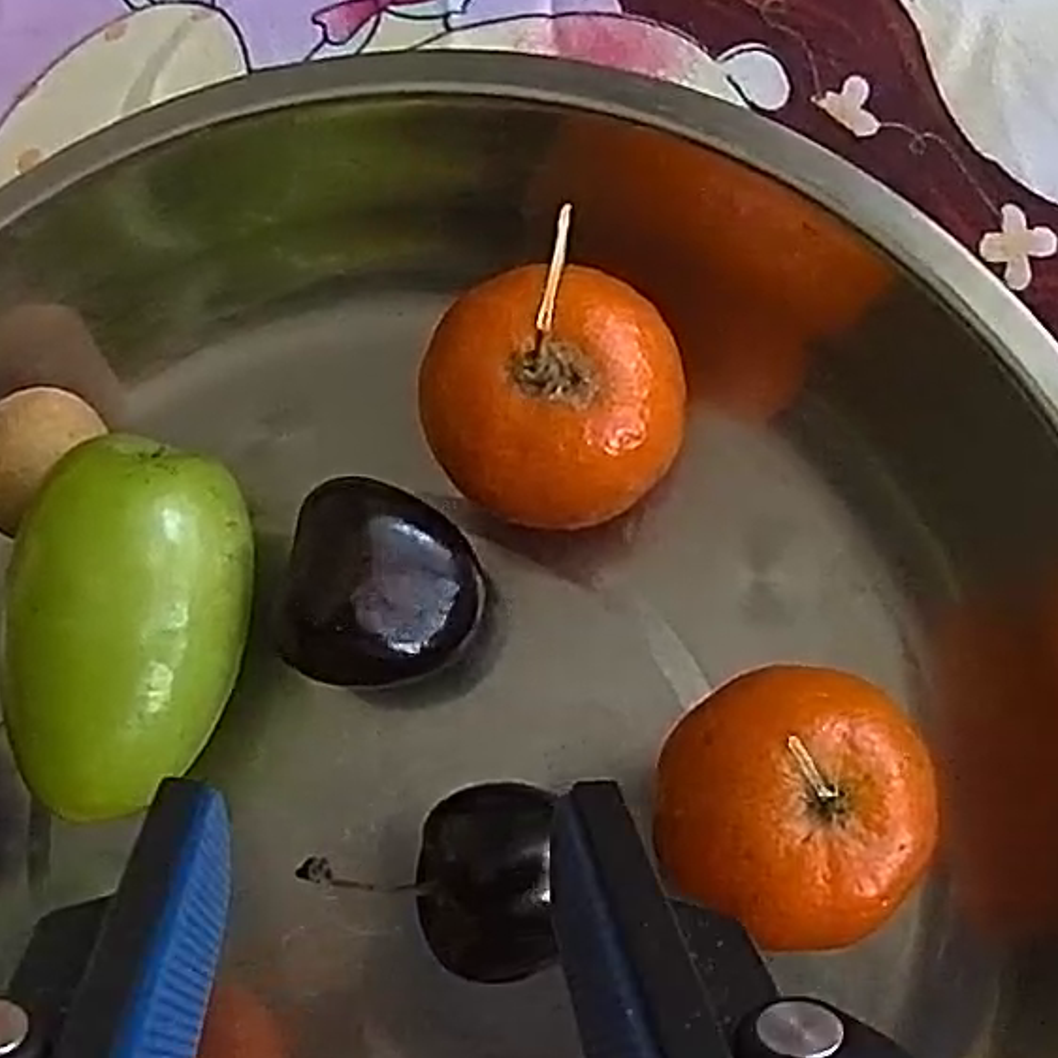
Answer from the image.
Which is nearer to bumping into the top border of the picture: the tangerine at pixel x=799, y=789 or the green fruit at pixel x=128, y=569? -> The green fruit.
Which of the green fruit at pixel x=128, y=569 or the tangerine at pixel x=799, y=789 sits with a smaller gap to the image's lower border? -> The tangerine.
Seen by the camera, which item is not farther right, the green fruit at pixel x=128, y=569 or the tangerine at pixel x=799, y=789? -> The green fruit.
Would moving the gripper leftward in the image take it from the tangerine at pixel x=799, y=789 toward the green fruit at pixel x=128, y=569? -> Yes.
